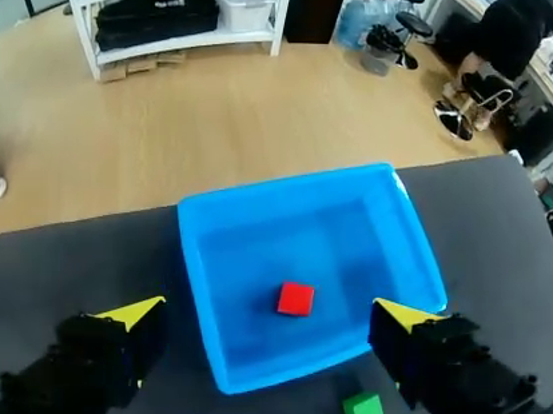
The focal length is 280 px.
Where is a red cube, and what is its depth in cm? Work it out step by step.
Location: (297, 298)
Endpoints: (292, 316), (300, 283)
Span in pixels = √((300 − 292)² + (316 − 283)²) = 34 px
Actual span ≈ 3.1 cm
Depth = focal length × actual span ÷ span in pixels = 280 × 3.1 ÷ 34 = 25.5 cm
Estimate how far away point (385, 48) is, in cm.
147.9
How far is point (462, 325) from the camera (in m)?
0.066
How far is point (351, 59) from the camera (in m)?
1.720
